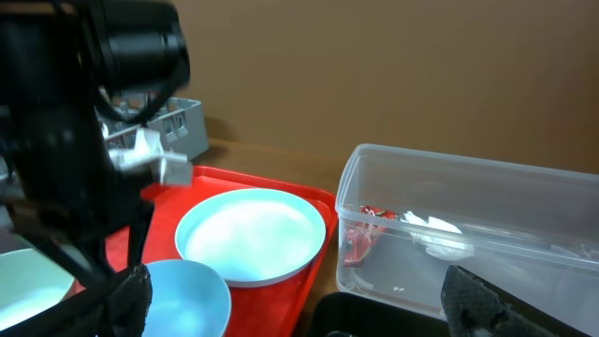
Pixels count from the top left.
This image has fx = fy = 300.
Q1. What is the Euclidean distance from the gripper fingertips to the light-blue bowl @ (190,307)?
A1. roughly 236 mm

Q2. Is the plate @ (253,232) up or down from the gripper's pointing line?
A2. down

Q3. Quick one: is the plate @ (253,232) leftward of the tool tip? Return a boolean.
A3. true

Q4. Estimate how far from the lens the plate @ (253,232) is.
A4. roughly 399 mm

